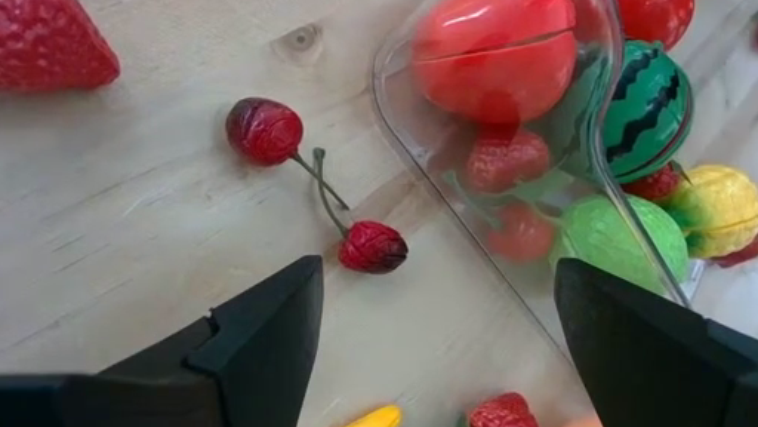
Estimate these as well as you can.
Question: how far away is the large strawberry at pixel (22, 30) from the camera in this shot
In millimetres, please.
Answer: 106 millimetres

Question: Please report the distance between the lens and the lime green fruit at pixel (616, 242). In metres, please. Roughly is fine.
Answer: 0.19 metres

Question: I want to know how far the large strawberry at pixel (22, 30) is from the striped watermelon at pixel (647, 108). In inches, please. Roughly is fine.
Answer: 7 inches

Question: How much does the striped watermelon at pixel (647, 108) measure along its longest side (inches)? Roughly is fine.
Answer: 2 inches

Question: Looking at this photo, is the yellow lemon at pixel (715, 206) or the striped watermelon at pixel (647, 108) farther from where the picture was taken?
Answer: the yellow lemon

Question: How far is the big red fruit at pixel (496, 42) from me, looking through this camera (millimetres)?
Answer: 157 millimetres

